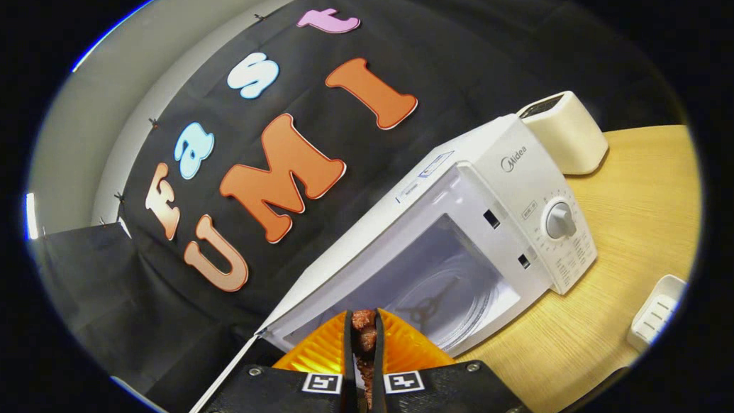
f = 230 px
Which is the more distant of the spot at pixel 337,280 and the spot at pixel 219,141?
The farther one is the spot at pixel 219,141.
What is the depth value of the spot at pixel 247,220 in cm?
About 68.5 cm.
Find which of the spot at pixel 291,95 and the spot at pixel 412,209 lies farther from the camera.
The spot at pixel 291,95, I'd say.
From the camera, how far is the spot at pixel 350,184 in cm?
The spot at pixel 350,184 sits about 67.0 cm away.
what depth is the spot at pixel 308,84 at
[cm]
The spot at pixel 308,84 sits about 63.0 cm away.
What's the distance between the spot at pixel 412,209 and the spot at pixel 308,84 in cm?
They're about 66.6 cm apart.
